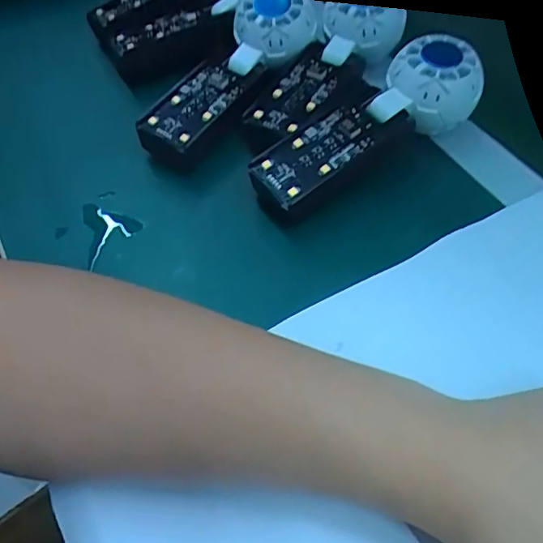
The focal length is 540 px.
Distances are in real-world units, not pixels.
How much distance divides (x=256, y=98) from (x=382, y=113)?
89 millimetres

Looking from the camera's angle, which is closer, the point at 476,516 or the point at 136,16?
the point at 476,516

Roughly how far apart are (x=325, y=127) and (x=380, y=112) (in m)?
0.038

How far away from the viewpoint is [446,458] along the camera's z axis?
20.4 centimetres

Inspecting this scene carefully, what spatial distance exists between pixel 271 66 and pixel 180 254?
6.55 inches

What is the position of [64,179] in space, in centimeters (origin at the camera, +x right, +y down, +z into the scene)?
(-18.6, -8.3, 48.7)

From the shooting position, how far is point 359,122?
1.142 feet

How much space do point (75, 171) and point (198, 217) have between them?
0.190 m

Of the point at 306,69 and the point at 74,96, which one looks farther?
the point at 306,69

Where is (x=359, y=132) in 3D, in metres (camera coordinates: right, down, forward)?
(0.056, -0.089, 0.346)

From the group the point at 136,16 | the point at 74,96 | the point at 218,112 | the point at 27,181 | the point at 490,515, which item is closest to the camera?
the point at 490,515

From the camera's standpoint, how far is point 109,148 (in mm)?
461

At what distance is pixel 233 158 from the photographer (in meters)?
0.361

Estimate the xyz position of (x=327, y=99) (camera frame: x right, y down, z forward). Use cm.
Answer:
(3.9, -12.2, 38.2)

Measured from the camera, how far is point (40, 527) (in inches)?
17.48

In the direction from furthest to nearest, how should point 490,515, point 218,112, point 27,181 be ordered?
point 27,181
point 218,112
point 490,515

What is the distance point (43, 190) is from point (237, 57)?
9.04 inches

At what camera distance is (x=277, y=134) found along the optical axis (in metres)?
0.361

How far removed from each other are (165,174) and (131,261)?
6.9 cm

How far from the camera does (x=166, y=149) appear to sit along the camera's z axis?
37.2 cm

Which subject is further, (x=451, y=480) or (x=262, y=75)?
(x=262, y=75)

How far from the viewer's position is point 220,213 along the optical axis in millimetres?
351

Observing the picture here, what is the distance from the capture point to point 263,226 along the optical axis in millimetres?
345
